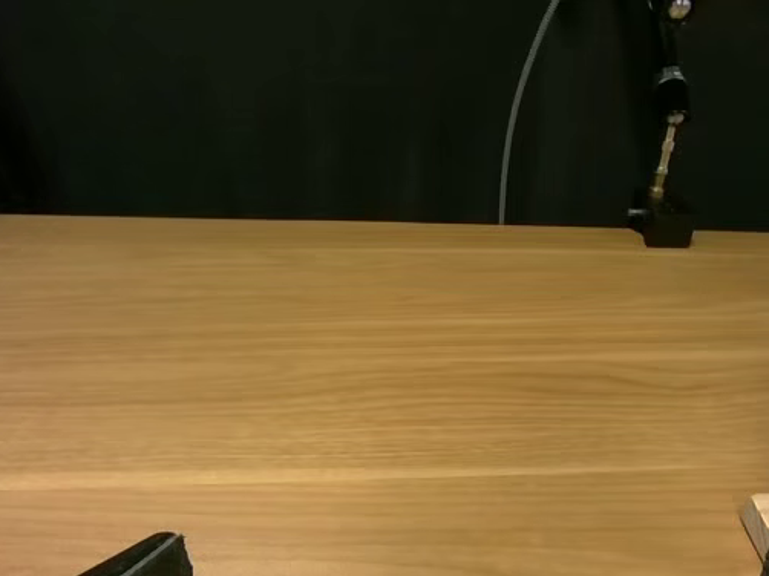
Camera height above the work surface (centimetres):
22.7
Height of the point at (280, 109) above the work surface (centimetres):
8.8
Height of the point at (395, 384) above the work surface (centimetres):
0.0
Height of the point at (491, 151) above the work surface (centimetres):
5.3
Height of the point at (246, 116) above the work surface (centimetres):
8.0
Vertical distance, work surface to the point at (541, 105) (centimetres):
10.2
